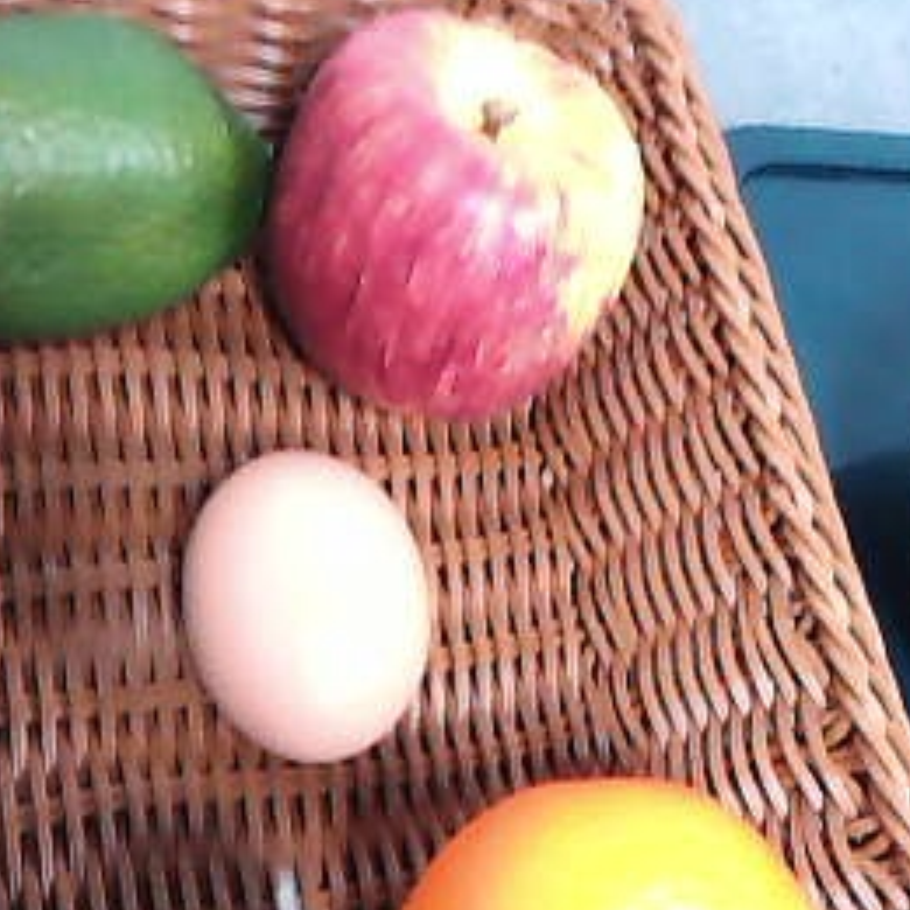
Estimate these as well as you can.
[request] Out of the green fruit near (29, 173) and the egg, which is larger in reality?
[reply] The green fruit
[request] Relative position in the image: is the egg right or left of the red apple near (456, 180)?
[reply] Left
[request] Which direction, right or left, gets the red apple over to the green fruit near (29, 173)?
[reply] Left
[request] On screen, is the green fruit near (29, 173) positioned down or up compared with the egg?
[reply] Up
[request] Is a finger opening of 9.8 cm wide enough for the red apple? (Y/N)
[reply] Y
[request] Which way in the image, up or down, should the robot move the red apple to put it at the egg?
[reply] Down
